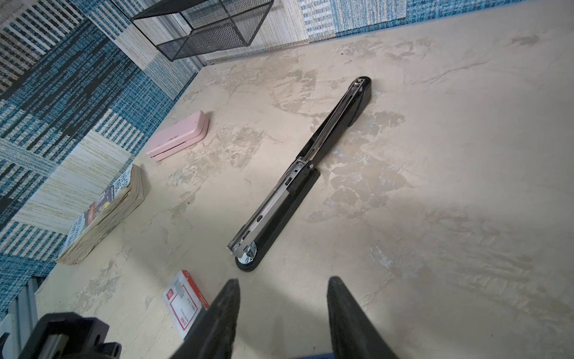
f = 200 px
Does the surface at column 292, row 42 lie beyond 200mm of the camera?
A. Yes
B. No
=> A.
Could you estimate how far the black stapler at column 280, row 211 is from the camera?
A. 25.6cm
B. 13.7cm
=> A.
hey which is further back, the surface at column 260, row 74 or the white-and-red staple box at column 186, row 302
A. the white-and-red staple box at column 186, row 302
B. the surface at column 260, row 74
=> B.
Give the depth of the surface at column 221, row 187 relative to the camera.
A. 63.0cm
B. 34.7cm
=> B.
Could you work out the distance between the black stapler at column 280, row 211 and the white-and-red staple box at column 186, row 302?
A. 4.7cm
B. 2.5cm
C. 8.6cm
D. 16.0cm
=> D.
